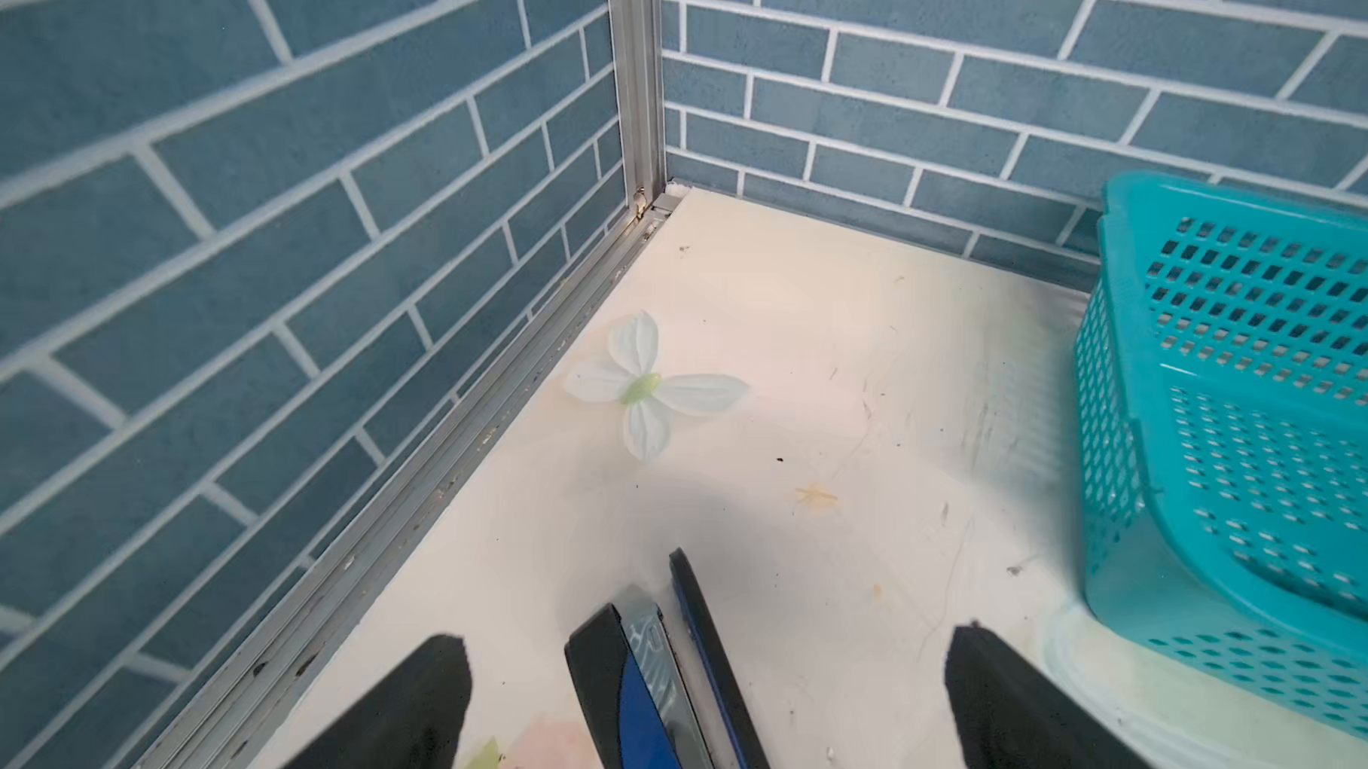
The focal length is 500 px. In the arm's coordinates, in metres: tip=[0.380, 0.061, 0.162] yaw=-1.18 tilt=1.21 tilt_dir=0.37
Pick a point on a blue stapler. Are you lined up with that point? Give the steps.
Blue stapler: pixel (650, 682)
Spot straight below the gripper: (685, 750)
Offset right in the picture: about -0.016 m
Offset up in the picture: about 0.022 m
Picture right, in the arm's axes = (cos(yaw), sin(yaw)) = (cos(-1.18), sin(-1.18)) = (0.381, -0.925)
Picture up, in the arm's axes = (-sin(yaw), cos(yaw)) = (0.925, 0.381)
Move = offset right * picture right + offset up * picture up = -0.016 * (0.381, -0.925) + 0.022 * (0.925, 0.381) = (0.014, 0.023) m
Goal = tip + move = (0.380, 0.061) + (0.014, 0.023) = (0.394, 0.084) m
Distance to move = sqrt(0.014^2 + 0.023^2) = 0.027 m
Lined up (within 0.02 m)? 0.027 >= 0.02, so no
